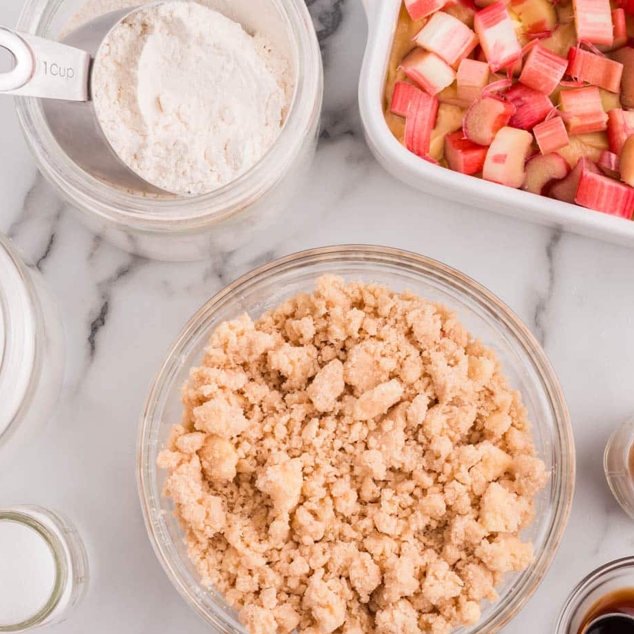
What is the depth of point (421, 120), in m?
0.656
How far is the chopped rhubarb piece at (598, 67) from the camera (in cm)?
66.2
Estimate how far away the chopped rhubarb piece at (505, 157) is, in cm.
65.6
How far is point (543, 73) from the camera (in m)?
0.657
